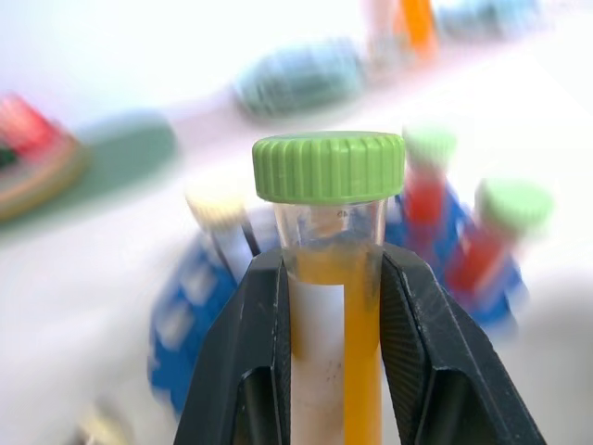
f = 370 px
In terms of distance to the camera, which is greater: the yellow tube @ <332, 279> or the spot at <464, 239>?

the spot at <464, 239>

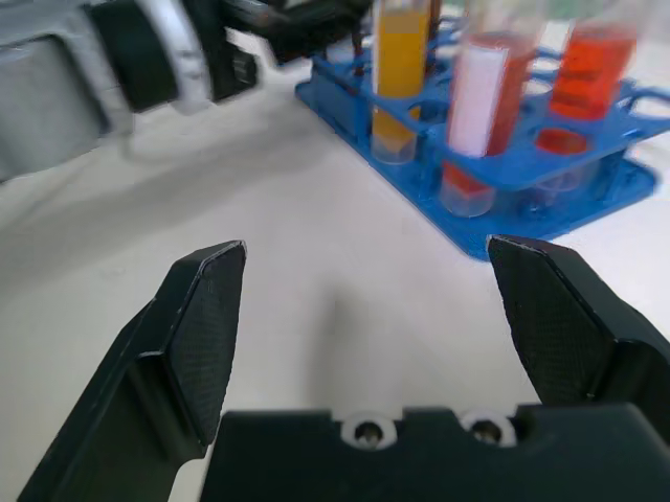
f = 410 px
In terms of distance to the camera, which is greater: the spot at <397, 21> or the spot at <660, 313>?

the spot at <397, 21>

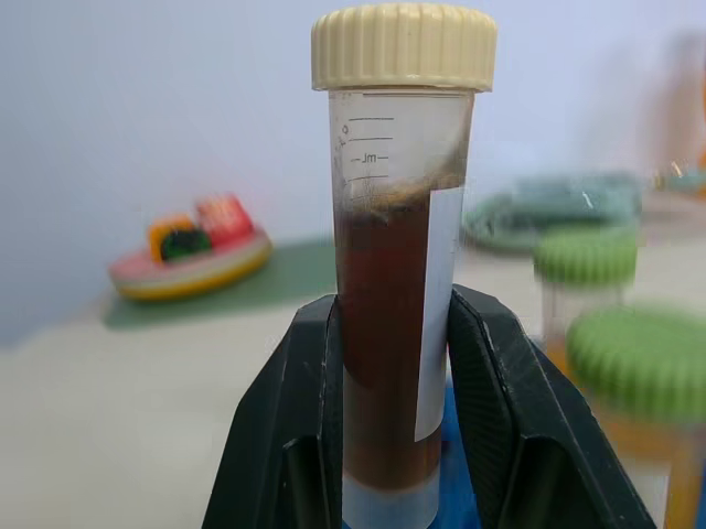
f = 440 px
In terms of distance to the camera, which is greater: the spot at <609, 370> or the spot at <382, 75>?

the spot at <609, 370>

